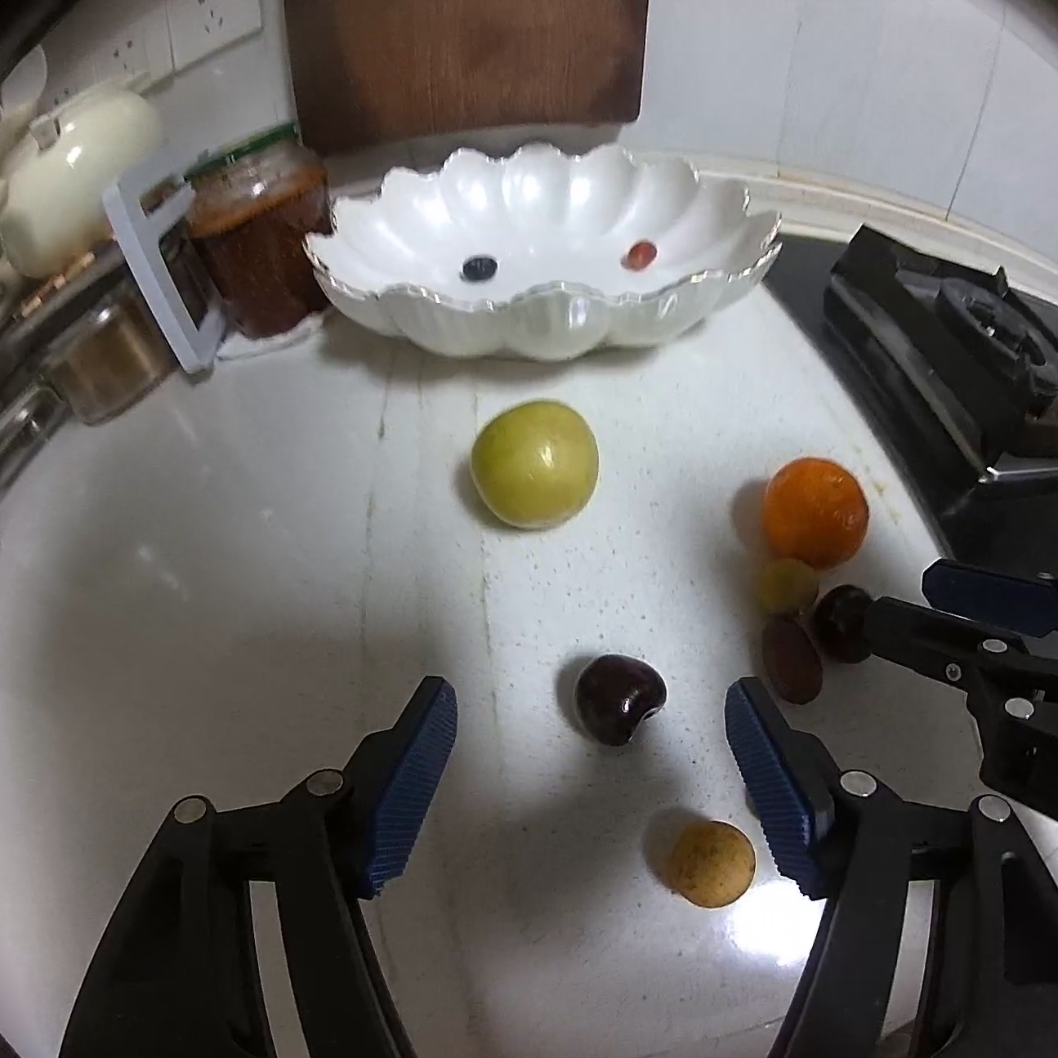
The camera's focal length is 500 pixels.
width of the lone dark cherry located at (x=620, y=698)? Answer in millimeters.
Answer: 28
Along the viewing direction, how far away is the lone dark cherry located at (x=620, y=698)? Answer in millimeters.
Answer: 146
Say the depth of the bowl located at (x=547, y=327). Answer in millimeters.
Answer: 192
